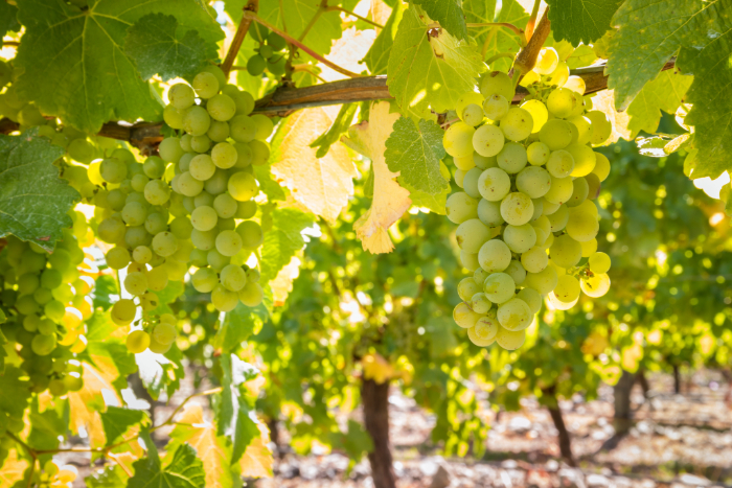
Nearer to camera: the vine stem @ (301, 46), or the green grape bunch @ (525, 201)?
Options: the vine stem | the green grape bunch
the green grape bunch
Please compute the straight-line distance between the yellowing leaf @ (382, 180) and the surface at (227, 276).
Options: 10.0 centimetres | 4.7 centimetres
10.0 centimetres
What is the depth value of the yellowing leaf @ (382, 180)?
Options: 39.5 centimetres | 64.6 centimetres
39.5 centimetres
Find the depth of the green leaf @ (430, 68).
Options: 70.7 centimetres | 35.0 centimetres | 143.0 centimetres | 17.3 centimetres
35.0 centimetres
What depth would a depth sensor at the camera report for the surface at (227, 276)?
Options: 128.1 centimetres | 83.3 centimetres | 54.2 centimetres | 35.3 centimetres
35.3 centimetres
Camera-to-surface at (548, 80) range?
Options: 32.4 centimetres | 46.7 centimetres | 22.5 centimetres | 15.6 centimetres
32.4 centimetres
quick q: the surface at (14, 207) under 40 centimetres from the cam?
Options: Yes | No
Yes
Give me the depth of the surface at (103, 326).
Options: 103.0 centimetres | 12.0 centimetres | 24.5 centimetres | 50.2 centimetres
50.2 centimetres
